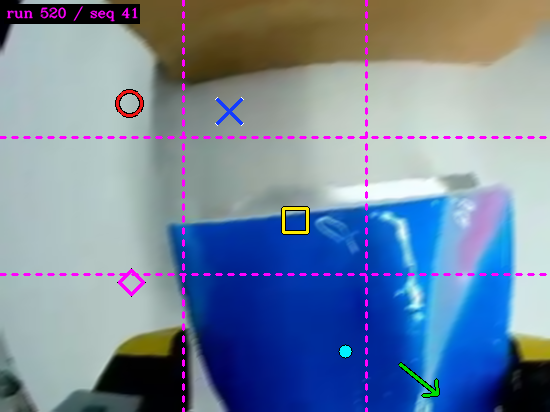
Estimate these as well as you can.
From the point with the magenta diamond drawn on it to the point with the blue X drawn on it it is 105 mm.
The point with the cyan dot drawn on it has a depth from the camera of 61 mm.
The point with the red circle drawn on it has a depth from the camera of 150 mm.
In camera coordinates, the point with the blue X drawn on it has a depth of 138 mm.
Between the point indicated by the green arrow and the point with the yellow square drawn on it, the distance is 60 mm.
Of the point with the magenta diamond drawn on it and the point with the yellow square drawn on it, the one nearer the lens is the point with the yellow square drawn on it.
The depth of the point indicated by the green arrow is 57 mm.
